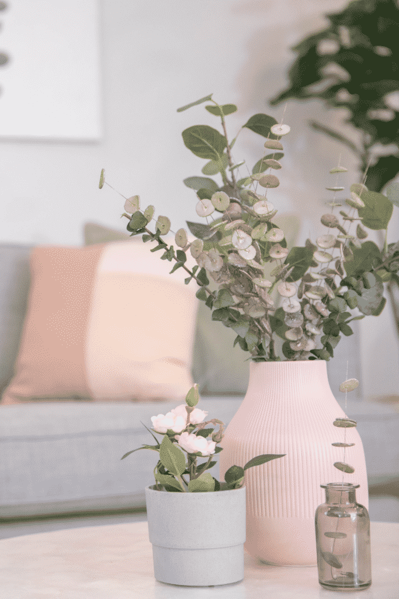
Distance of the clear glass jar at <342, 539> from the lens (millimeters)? About 1102mm.
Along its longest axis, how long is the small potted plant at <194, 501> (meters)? About 0.22m.
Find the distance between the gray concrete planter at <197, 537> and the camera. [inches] About 44in.
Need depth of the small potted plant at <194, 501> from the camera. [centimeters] About 112cm.
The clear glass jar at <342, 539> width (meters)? About 0.06m.
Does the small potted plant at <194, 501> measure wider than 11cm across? Yes.
